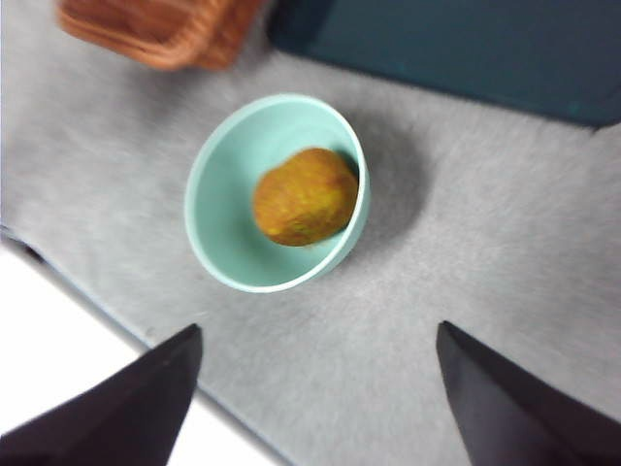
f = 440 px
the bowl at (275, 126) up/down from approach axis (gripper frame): up by 3.3 centimetres
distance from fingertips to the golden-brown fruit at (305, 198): 14.4 centimetres
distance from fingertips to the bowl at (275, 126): 19.4 centimetres
